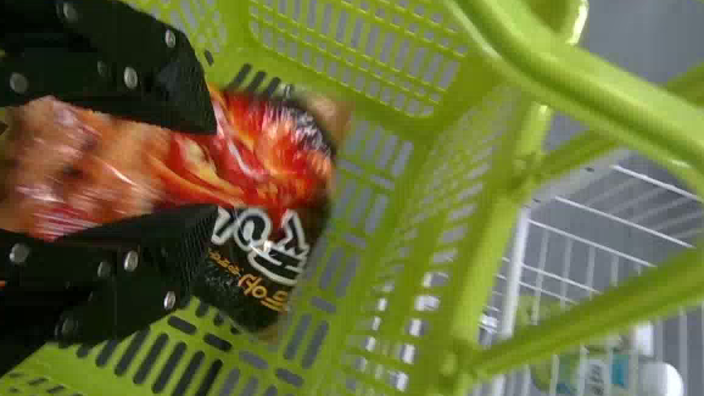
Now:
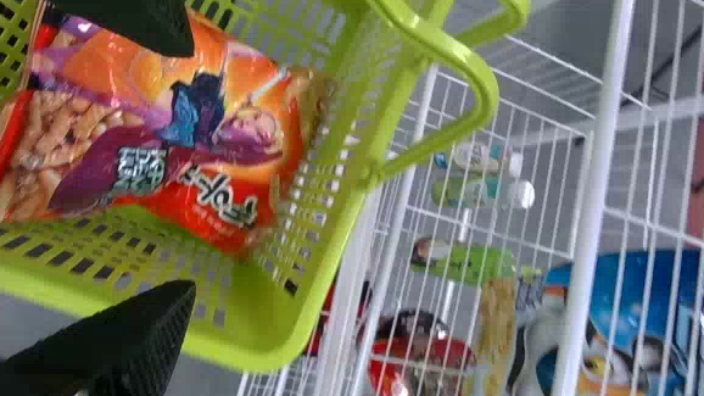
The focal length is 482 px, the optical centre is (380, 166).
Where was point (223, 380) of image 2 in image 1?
out of view
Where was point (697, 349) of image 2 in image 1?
out of view
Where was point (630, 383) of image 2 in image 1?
out of view
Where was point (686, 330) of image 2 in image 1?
out of view
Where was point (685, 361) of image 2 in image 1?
out of view
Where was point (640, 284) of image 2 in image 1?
out of view
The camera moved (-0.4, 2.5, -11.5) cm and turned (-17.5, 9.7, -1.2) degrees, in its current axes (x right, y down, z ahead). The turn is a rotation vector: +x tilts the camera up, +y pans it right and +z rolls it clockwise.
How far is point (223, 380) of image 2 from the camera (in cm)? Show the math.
Same point in image 1: out of view, so can't triangulate
Depth by eye ≈ 103.6 cm
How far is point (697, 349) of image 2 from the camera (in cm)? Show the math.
Same point in image 1: out of view, so can't triangulate
Depth by eye ≈ 38.0 cm
